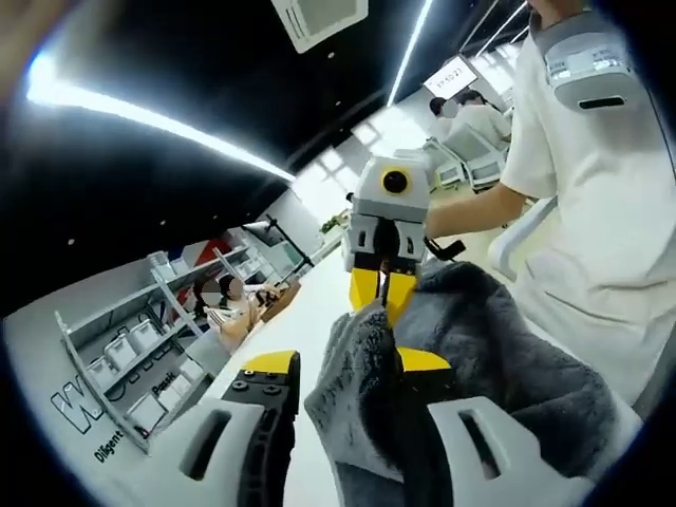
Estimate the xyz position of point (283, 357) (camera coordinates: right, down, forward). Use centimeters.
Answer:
(-2.8, 4.8, 9.4)

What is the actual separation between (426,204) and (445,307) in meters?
0.149

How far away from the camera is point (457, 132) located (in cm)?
138.7

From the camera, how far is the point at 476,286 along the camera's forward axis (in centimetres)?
25.5

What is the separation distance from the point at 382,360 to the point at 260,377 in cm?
5.5

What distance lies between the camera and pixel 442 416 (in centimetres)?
5.2

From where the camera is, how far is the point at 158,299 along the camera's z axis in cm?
212.2

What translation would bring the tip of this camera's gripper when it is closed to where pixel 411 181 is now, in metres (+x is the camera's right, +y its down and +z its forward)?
(0.069, -0.122, 0.079)

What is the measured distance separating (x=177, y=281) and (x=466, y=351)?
3.136m

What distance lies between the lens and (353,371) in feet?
0.321

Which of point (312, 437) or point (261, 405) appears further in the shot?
point (312, 437)

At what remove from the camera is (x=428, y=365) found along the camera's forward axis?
0.084 meters

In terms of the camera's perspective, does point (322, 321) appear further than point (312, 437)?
Yes

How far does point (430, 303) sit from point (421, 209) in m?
0.169

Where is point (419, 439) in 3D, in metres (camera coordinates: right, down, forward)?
(0.022, 0.054, 0.046)

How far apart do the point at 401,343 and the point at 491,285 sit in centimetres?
15.2

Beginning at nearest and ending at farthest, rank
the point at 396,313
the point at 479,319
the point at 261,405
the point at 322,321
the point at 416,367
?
the point at 261,405 < the point at 416,367 < the point at 396,313 < the point at 479,319 < the point at 322,321

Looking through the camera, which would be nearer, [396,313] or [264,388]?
[264,388]

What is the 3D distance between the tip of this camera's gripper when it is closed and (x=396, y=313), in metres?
0.049

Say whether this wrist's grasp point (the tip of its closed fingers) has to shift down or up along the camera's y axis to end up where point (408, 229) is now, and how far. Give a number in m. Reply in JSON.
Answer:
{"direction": "up", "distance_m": 0.075}

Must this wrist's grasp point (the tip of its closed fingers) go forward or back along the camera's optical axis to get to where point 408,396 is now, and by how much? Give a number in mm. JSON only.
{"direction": "back", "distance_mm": 58}

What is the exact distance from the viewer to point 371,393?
0.082 m

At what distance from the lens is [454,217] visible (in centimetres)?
34.4

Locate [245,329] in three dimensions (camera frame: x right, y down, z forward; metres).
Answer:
(-0.722, 0.550, 1.478)

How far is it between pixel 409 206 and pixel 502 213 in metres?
0.255

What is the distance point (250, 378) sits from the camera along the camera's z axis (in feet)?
0.243

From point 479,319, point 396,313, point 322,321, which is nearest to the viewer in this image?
point 396,313
